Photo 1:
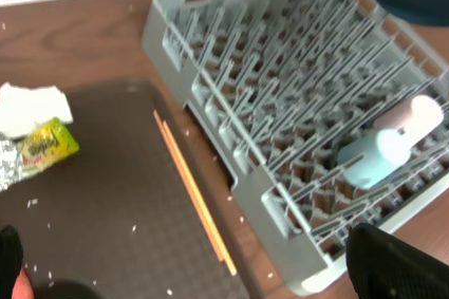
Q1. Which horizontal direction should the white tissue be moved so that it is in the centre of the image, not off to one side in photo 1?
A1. right

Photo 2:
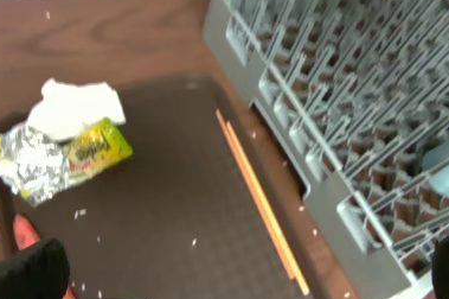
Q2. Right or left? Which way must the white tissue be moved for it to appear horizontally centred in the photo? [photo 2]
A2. right

